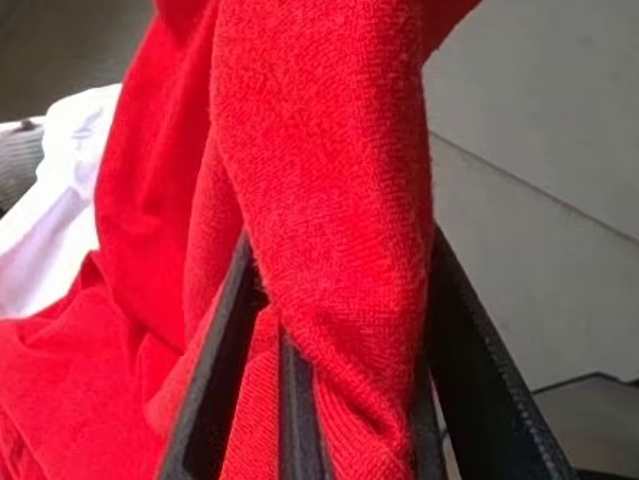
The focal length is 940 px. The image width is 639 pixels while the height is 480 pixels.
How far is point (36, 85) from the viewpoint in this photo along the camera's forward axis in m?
1.04

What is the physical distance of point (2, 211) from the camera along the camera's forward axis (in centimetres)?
69.4

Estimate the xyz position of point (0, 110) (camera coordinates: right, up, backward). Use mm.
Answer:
(-356, 144, -1020)

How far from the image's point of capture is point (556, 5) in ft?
4.05

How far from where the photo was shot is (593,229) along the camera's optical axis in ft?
3.68

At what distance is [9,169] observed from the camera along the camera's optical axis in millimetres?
662

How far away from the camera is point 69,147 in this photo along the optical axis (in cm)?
62.3

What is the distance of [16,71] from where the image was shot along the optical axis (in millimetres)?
1041

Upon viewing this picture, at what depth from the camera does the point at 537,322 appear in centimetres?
106.3

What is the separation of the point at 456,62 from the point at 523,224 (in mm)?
223

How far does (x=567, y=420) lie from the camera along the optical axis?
75.5 cm

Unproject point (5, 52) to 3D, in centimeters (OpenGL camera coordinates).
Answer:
(-36.0, 21.3, -104.7)

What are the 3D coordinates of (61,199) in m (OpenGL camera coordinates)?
(-0.175, 0.027, -0.618)
